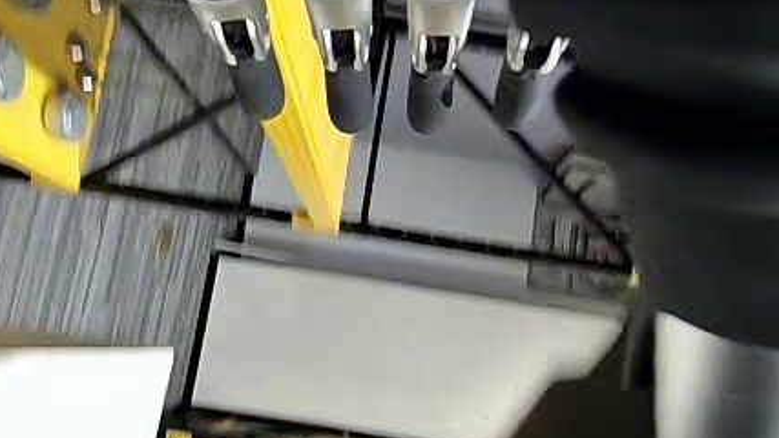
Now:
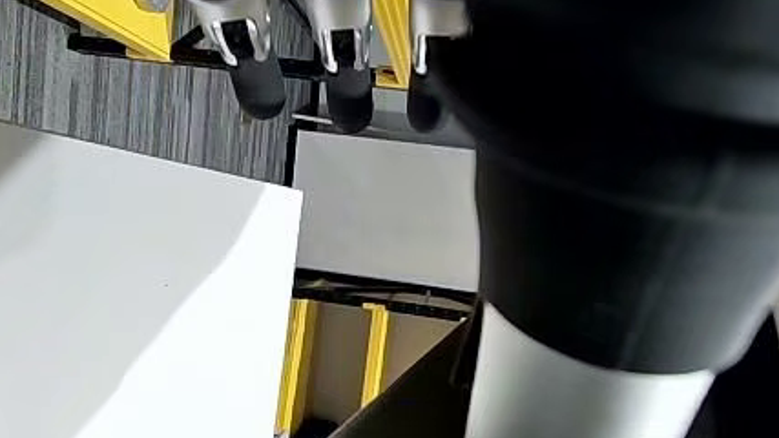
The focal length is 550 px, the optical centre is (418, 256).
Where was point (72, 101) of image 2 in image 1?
out of view
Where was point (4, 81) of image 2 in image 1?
out of view
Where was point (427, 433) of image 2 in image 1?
on the gripper
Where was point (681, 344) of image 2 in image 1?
on the gripper
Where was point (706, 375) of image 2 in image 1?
on the gripper
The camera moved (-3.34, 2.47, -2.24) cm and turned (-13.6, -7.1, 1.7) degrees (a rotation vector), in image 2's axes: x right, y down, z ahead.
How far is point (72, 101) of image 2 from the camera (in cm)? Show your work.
Same point in image 1: out of view, so can't triangulate
Depth by eye ≈ 111.3 cm
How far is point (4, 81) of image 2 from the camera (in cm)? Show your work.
Same point in image 1: out of view, so can't triangulate
Depth by eye ≈ 95.0 cm
